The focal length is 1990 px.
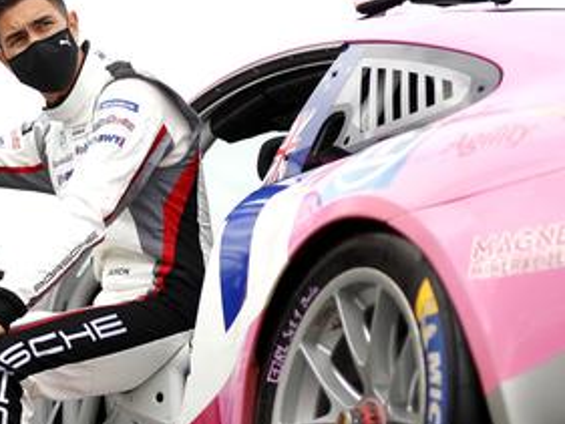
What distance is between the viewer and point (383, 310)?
4.12 m

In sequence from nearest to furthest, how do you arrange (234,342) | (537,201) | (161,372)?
(537,201) → (234,342) → (161,372)

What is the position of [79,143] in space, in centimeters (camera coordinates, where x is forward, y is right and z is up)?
(604, -62, 21)

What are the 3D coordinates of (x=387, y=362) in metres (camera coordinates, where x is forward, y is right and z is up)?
(4.15, 0.22, -0.31)

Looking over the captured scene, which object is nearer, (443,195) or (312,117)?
(443,195)

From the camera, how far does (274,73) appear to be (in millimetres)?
5705

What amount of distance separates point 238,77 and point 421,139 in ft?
5.55

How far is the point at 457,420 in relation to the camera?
3.73 meters

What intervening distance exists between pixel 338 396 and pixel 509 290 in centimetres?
73

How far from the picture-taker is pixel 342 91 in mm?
4932

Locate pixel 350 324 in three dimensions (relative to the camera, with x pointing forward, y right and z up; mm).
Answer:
(4201, 144, -237)

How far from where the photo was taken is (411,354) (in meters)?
4.07

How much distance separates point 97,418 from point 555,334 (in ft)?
8.33

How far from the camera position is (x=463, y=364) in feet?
12.3

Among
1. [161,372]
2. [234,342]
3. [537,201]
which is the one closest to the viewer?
[537,201]

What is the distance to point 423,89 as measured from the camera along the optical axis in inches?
182

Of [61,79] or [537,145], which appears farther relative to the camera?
[61,79]

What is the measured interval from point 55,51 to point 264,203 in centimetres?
138

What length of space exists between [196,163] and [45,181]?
88 centimetres

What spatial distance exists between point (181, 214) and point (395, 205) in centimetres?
184

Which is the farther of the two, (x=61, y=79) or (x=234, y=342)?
(x=61, y=79)

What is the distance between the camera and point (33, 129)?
6444mm

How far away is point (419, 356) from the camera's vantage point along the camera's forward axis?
12.8 ft
